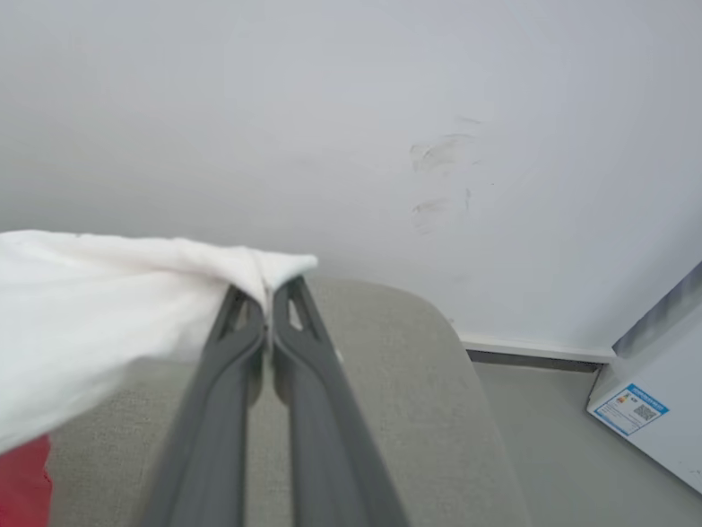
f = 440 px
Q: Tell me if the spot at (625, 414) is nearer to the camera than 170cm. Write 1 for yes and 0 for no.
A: 1
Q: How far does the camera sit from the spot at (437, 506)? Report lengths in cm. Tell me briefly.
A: About 39.0cm.
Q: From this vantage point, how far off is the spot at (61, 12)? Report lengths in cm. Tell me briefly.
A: The camera is 43.9cm from the spot at (61, 12).
